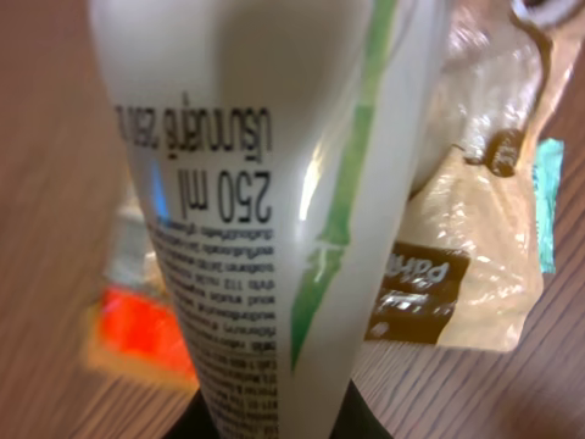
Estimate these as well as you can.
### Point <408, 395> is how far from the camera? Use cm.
27.5

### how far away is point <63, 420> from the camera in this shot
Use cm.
27.1

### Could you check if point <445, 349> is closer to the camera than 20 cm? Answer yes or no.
no

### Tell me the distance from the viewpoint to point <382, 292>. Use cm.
20.7

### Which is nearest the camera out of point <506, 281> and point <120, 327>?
point <506, 281>

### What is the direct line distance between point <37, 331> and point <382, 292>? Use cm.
22.8

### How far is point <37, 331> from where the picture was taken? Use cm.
26.0

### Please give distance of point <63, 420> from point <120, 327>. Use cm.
10.6

